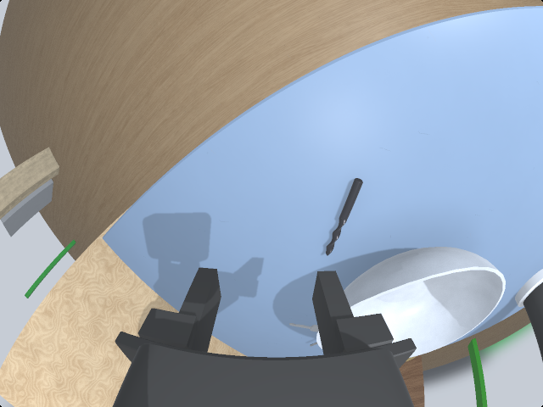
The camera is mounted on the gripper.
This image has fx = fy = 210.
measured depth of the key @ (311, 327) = 0.270 metres.
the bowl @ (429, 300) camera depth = 0.183 metres.
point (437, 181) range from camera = 0.124 metres.
